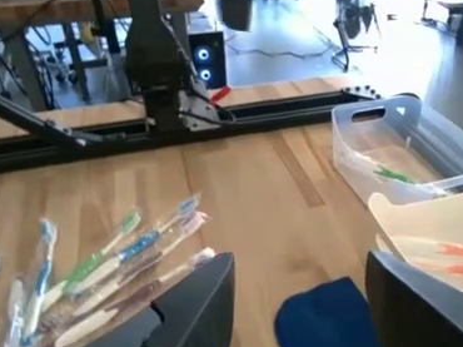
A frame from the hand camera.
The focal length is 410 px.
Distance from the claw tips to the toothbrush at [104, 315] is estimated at 34.2 cm.
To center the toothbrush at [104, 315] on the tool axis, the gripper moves 17.2 cm left and 18.3 cm down.
